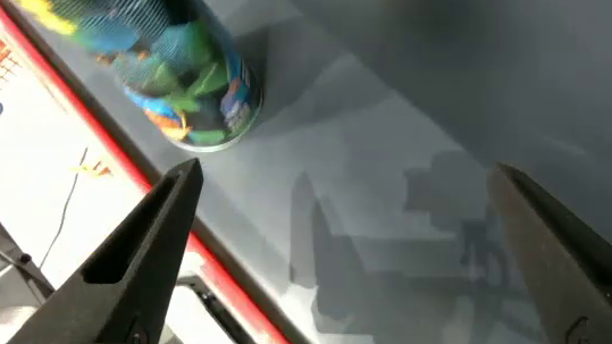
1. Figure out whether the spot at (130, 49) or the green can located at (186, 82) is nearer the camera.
spot at (130, 49)
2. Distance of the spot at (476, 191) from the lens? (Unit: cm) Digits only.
21
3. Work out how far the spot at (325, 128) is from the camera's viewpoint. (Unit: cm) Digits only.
24
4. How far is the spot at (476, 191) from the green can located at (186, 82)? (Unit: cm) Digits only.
17
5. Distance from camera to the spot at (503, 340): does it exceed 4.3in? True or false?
true
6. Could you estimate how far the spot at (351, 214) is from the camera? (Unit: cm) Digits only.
22
